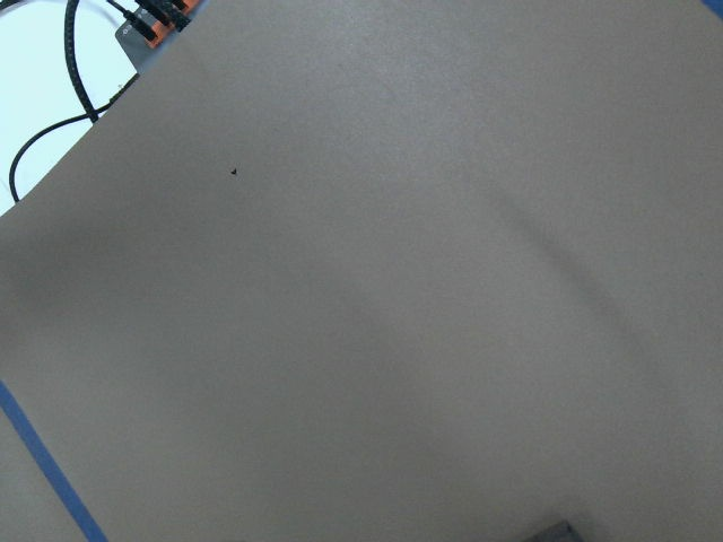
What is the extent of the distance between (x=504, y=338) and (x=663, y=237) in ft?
0.267

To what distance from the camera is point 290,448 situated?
259 mm

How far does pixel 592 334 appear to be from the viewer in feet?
0.763

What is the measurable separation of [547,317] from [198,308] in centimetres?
17.4

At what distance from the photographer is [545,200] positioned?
24.0 cm

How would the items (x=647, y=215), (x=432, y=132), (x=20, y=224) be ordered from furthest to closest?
(x=20, y=224) > (x=432, y=132) > (x=647, y=215)

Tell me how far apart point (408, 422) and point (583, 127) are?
15.9cm

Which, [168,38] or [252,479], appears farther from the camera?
[168,38]

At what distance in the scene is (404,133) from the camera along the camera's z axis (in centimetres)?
25.5

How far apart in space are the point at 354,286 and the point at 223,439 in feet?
0.341

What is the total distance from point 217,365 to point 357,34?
7.21 inches

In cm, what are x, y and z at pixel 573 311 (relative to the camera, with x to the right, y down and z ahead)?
(9.5, 1.9, 23.5)

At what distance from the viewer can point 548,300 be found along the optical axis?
237mm

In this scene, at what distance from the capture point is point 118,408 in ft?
0.920

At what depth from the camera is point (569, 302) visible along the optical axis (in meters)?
0.235

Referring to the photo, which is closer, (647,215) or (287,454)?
(647,215)

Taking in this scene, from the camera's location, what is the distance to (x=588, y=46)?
0.239 metres

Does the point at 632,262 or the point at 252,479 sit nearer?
the point at 632,262

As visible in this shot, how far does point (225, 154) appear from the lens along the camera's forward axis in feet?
0.902

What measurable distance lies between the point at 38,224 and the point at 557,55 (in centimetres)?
28.9

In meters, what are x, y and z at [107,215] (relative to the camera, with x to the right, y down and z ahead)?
(-0.141, -0.030, 0.288)

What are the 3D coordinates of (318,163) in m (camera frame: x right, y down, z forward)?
(-0.023, -0.054, 0.264)

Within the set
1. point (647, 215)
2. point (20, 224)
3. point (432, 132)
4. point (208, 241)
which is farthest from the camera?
point (20, 224)
